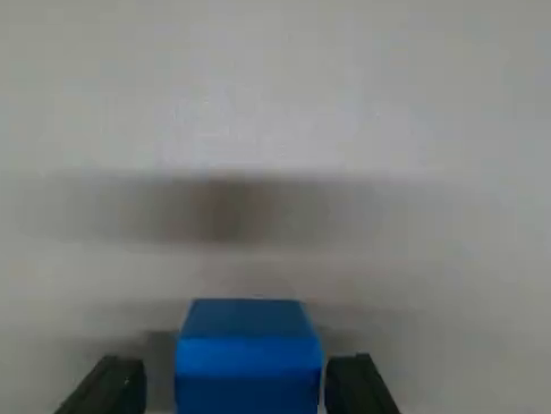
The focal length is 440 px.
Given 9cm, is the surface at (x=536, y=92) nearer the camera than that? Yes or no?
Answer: no
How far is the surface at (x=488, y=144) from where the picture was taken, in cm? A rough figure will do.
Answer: 19
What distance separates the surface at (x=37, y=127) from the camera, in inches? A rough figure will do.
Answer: 7
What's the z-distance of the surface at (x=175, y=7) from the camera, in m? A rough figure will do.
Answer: 0.18
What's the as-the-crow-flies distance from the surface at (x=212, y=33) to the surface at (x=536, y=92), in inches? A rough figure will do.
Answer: 6
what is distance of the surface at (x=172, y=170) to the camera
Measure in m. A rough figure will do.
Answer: 0.19
